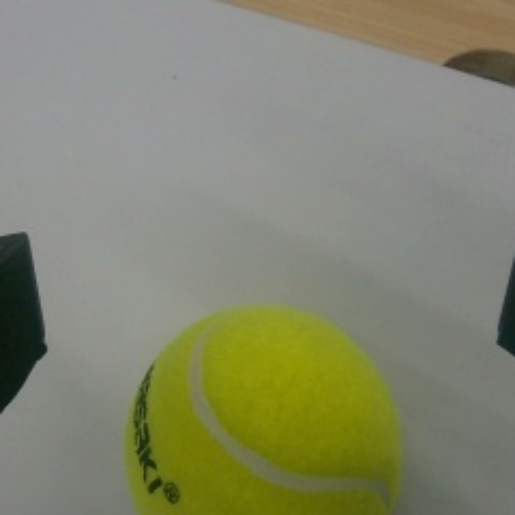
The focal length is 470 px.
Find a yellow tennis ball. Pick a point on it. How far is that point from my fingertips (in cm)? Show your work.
Where the fingertips would meet: at (274, 284), depth ≈ 11.2 cm
Yellow tennis ball: at (262, 421), depth ≈ 8.8 cm
Forward = object depth - fingertip depth = 8.8 - 11.2 = -2.4 cm
Right of the fingertips ≈ -0.4 cm
Down from the fingertips ≈ 2.5 cm
Straight-line distance = √(forward² + right² + down²) = √((-2.4)² + (-0.4)² + 2.5²) = 3.5 cm
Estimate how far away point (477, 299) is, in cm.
15.6
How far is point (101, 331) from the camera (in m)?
0.17
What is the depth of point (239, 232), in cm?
17.9
